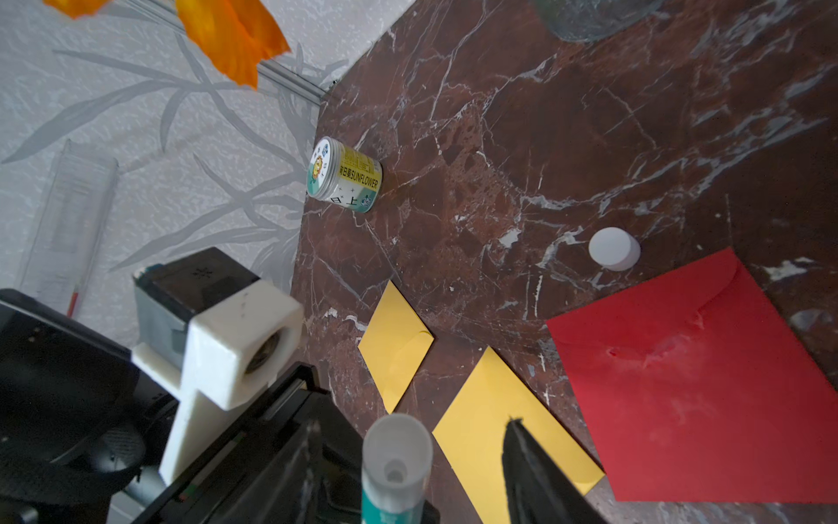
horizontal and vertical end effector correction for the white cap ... right: 129 millimetres / up: 12 millimetres
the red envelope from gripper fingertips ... 174 millimetres
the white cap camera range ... 187 millimetres
